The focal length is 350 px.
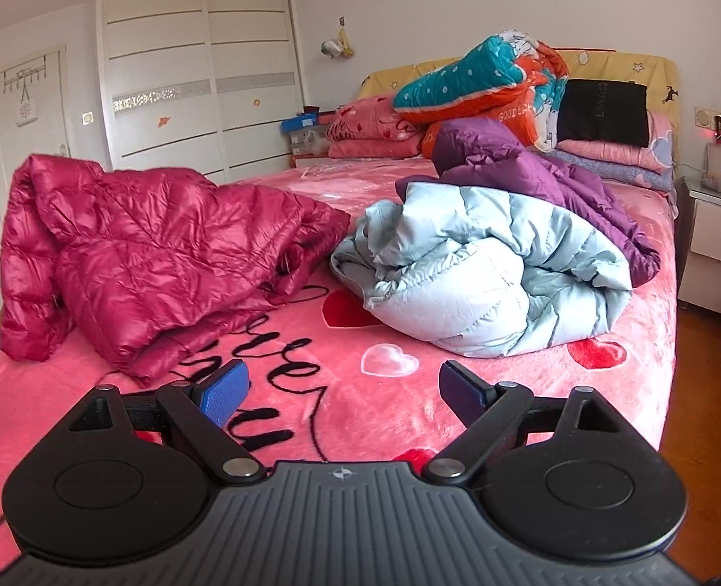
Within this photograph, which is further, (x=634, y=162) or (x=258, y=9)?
(x=258, y=9)

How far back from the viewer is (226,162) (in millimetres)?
2582

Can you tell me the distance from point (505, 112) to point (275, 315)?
3.734 ft

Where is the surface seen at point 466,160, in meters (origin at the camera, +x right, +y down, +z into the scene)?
(0.116, -0.145, 0.355)

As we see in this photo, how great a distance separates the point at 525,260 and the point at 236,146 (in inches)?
111.51

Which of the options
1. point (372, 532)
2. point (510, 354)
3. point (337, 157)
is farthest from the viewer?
point (337, 157)

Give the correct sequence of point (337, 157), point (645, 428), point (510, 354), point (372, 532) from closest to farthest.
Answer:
point (372, 532), point (645, 428), point (510, 354), point (337, 157)

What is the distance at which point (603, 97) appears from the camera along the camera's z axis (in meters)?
0.935

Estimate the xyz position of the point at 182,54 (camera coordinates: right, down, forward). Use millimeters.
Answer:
(-1370, -1837, 1996)

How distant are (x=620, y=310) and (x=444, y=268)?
0.171 metres

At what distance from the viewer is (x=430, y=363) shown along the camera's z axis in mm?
285

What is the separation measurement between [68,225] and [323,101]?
9.231 ft

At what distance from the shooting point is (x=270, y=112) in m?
2.673

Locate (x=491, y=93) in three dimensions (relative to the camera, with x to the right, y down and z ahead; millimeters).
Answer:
(457, -692, 1027)

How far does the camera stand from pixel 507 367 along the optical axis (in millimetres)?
265

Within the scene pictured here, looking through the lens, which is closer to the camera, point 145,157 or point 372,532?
point 372,532

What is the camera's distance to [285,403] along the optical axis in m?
0.261

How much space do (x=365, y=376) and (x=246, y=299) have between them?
15.5cm

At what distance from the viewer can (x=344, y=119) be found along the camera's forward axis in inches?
72.11

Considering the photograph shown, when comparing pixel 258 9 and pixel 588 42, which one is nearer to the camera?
pixel 588 42

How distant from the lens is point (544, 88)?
3.370ft

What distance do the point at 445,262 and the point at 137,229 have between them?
0.305 m

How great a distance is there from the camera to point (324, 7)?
216.0cm
